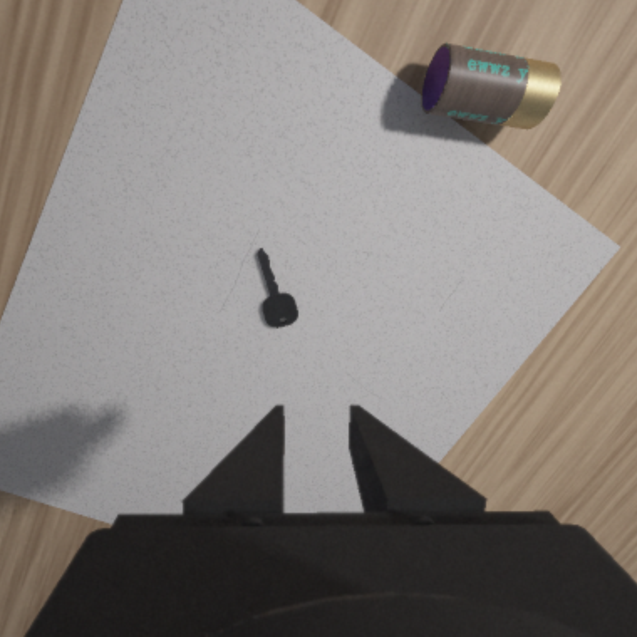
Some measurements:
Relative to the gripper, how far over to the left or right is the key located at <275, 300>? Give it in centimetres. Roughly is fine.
Around 2 cm left.
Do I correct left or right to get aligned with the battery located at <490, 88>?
Right, no doubt.
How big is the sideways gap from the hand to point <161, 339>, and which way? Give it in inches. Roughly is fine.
Approximately 4 in left.
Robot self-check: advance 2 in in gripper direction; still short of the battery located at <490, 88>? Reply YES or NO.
YES
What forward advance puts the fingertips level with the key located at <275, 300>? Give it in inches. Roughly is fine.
Close to 5 in.
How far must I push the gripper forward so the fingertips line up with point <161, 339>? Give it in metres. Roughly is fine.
Around 0.14 m to go.
